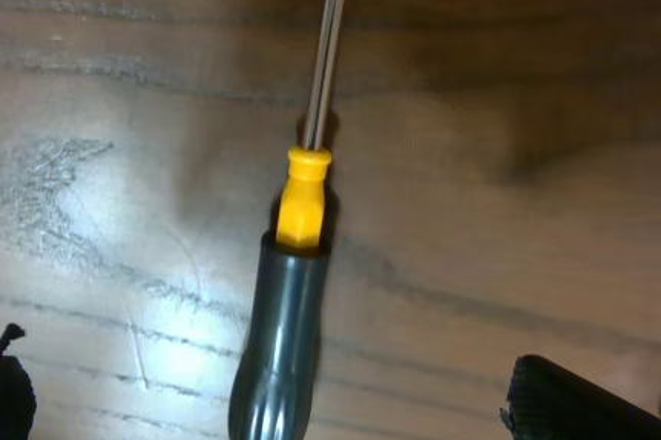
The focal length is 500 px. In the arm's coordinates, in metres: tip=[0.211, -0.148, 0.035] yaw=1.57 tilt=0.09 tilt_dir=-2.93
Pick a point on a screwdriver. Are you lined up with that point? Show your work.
Screwdriver: pixel (275, 376)
Where the gripper would land: (268, 306)
Offset right in the image ≈ 0.002 m
Offset up in the image ≈ -0.021 m
Image right, in the arm's axes = (cos(yaw), sin(yaw)) = (cos(1.57), sin(1.57)) = (0.001, 1.000)
Image up, in the arm's axes = (-sin(yaw), cos(yaw)) = (-1.000, 0.001)
Move = offset right × image right + offset up × image up = 0.002 × (0.001, 1.000) + (-0.021) × (-1.000, 0.001) = (0.021, 0.002) m
Goal = tip + move = (0.211, -0.148) + (0.021, 0.002) = (0.232, -0.146) m
Distance to move = √(0.021² + 0.002²) = 0.021 m
Lined up (within 0.02 m)? 0.021 ≥ 0.02, so no
